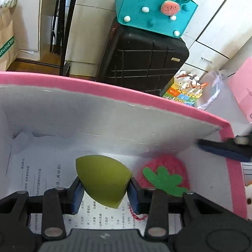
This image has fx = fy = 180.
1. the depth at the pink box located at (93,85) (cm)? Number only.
11
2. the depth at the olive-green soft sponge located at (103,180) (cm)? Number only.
13
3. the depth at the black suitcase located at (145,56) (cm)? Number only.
67
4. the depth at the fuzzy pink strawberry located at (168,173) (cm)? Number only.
18
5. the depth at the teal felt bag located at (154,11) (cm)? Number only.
51
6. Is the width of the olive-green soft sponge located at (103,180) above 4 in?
no
